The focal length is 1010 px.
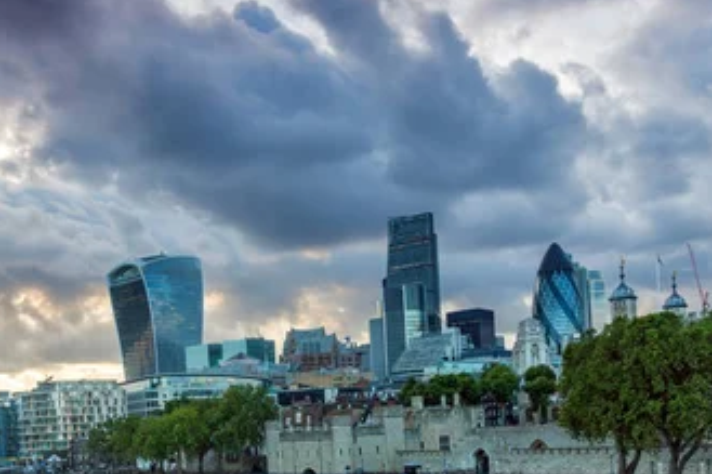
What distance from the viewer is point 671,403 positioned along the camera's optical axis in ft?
228

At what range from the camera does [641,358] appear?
238 ft

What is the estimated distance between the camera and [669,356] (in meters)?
71.3

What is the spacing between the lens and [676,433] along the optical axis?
71.5m

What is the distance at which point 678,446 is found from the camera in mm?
72986

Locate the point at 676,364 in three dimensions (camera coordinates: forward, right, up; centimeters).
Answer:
(7165, 2213, -893)

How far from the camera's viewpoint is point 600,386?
74.9 m

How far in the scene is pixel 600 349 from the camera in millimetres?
76606

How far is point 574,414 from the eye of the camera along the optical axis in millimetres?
78095

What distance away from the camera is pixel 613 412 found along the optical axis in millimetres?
73958
